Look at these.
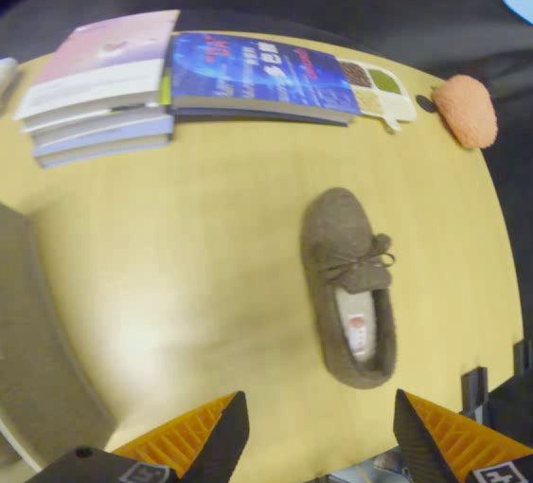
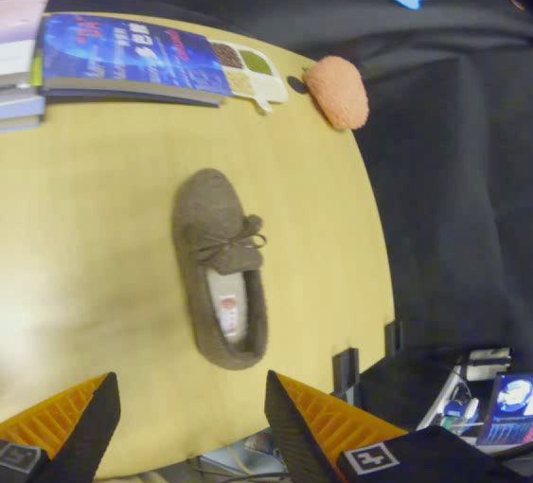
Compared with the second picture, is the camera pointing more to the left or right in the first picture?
left
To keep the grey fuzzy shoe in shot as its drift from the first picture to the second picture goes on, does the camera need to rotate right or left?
left
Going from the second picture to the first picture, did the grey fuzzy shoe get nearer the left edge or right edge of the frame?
right edge
